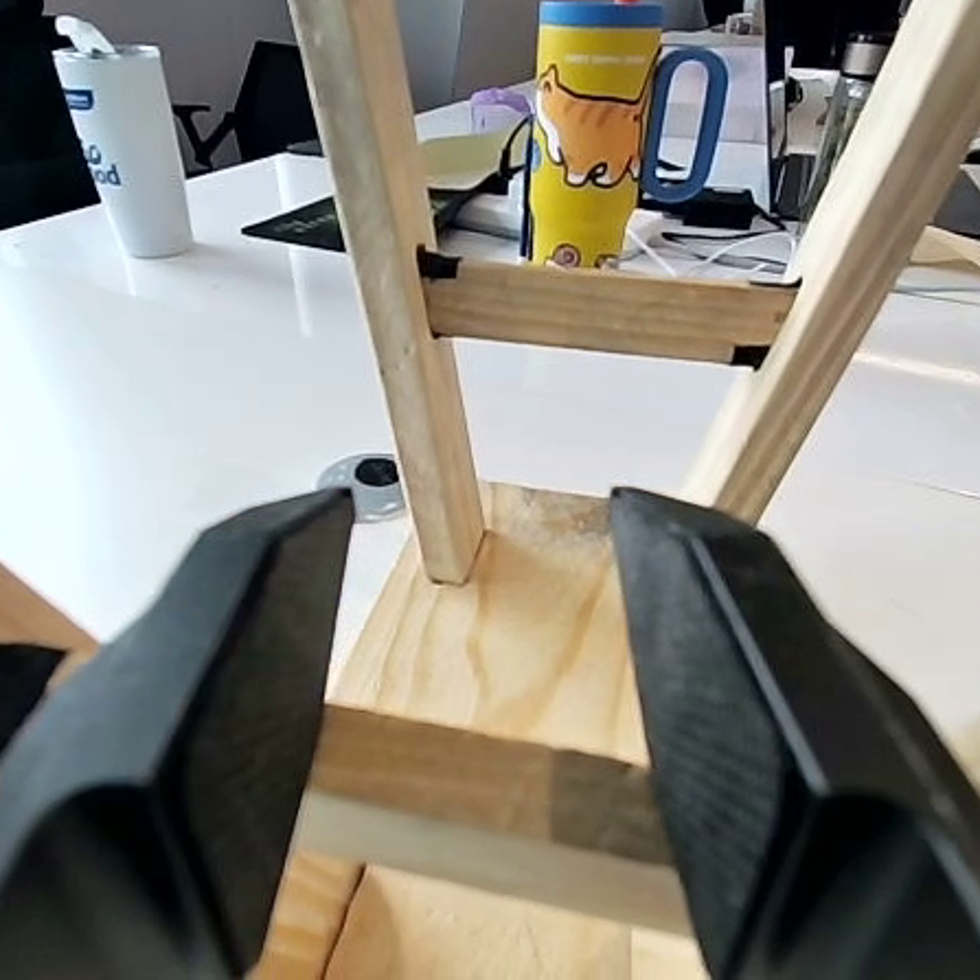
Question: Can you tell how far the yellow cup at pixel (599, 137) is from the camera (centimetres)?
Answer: Around 46.0 cm.

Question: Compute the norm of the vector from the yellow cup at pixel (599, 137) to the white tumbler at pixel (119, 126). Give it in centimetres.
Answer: Around 41.7 cm.

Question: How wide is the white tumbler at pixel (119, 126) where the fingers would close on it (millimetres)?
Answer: Close to 83 mm.

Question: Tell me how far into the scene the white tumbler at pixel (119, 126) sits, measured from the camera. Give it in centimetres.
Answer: The camera is 58.0 cm from the white tumbler at pixel (119, 126).

